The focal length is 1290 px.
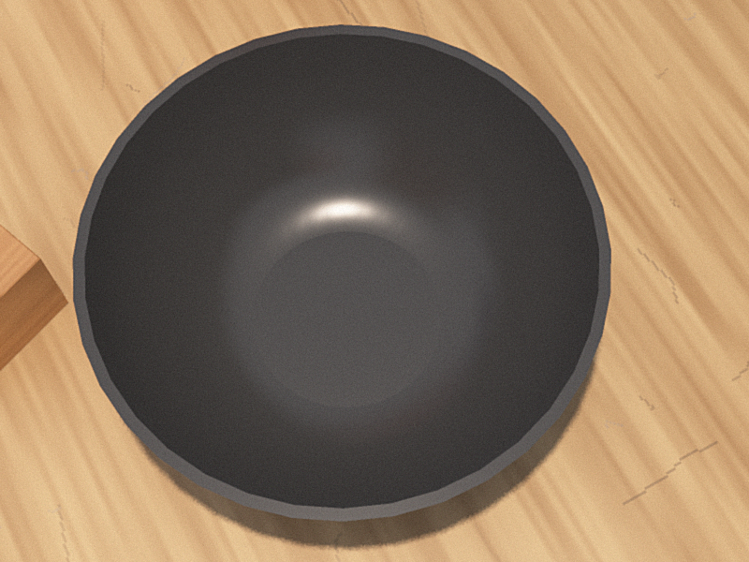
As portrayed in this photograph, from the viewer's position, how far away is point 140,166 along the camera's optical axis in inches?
13.47

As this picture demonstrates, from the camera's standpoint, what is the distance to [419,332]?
360mm

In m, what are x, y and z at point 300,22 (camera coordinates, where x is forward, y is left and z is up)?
(0.405, 0.023, 0.081)

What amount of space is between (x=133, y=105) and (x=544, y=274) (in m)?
0.139

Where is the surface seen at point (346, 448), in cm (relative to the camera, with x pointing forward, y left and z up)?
(34.4, 0.7, -4.5)

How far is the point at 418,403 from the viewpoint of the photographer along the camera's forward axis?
35.2cm

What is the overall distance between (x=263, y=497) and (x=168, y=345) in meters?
0.065

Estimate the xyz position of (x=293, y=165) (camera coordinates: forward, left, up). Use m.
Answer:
(0.370, 0.023, 0.033)

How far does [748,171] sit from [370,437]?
0.140 m

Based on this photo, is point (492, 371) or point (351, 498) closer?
point (351, 498)

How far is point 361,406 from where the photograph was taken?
35.2 centimetres

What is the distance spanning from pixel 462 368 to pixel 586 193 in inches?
2.44

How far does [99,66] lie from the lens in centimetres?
39.9

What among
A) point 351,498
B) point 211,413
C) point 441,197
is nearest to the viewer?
point 351,498

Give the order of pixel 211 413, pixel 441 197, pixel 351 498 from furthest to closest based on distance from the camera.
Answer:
pixel 441 197 → pixel 211 413 → pixel 351 498

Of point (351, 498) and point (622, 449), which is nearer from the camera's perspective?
point (351, 498)

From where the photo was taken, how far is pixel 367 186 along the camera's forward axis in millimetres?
374

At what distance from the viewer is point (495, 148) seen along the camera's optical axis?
354 mm

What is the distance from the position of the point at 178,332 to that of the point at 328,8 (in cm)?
12.1

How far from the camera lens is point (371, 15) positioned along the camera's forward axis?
40.5 centimetres

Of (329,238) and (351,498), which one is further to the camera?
(329,238)

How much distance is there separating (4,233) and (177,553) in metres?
0.097

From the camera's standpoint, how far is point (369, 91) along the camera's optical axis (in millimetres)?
360
